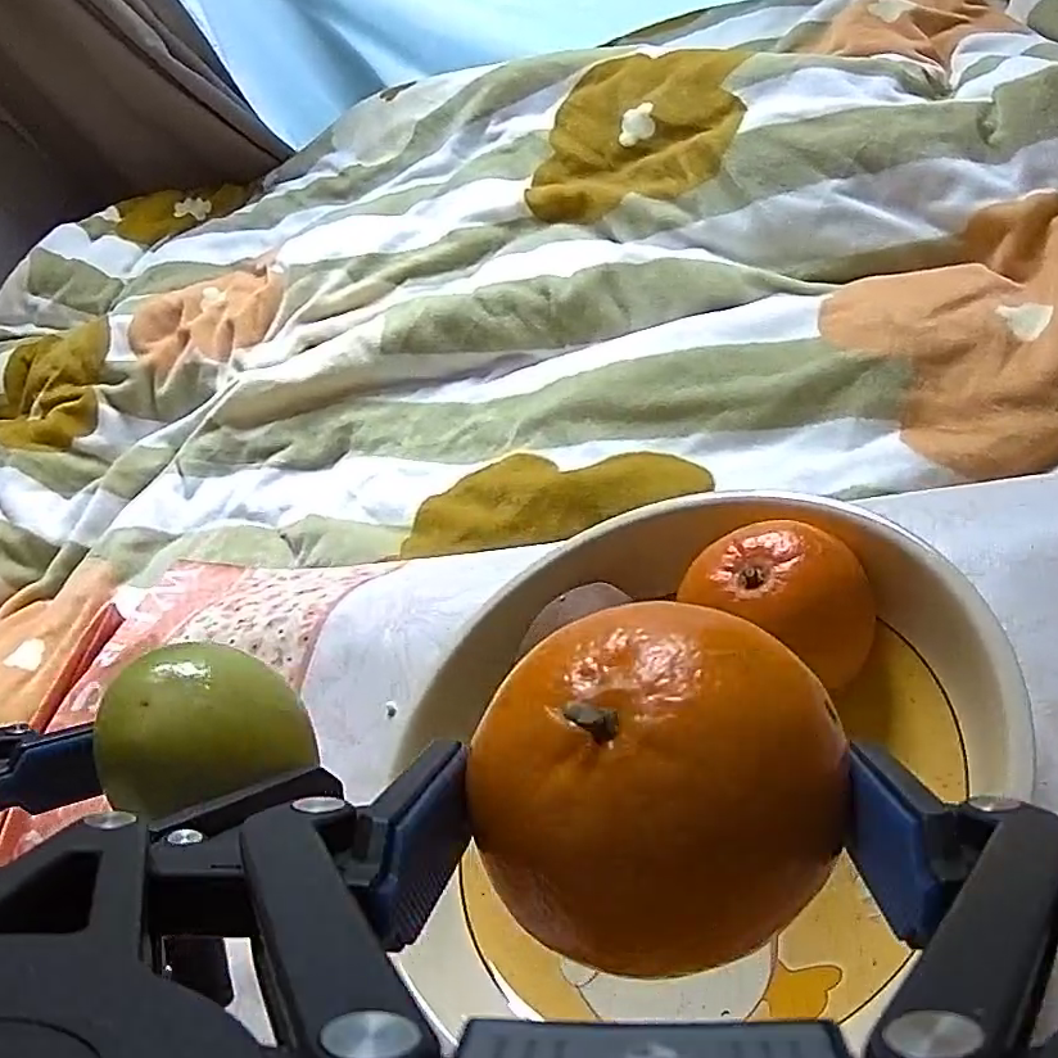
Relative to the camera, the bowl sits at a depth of 238 millimetres.
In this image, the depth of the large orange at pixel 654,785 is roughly 115 millimetres.
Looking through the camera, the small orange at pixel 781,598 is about 265 millimetres away.
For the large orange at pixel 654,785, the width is 51 millimetres.
